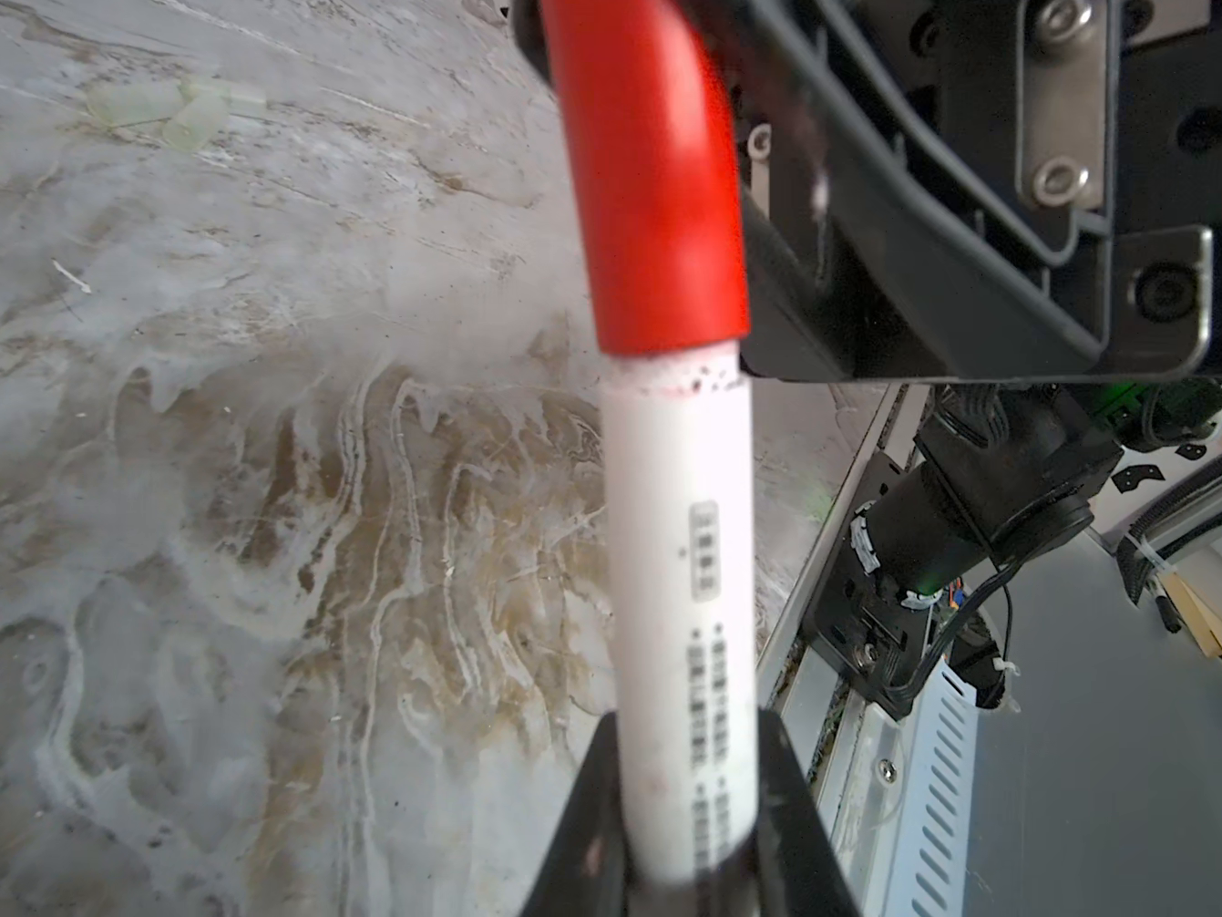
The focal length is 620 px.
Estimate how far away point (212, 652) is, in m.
0.191
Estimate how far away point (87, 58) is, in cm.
31.3
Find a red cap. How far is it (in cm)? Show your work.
Location: (634, 77)
Edges: (559, 103), (717, 75)
Size in pixels = √((717 - 559)² + (103 - 75)²) = 160 px
Actual size ≈ 1.4 cm
Distance from the camera = focal length · actual size / size in pixels = 620 · 1.4 / 160 = 5.4 cm
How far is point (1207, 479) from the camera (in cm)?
58.1
